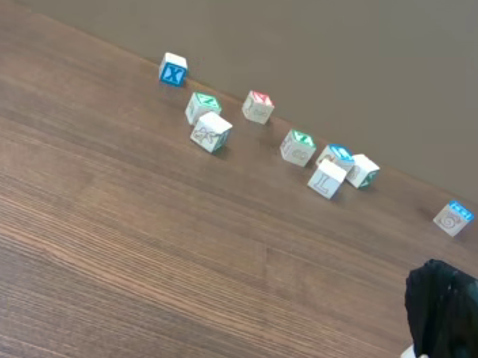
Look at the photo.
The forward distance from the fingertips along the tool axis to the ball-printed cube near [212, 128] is thirty-six centimetres.
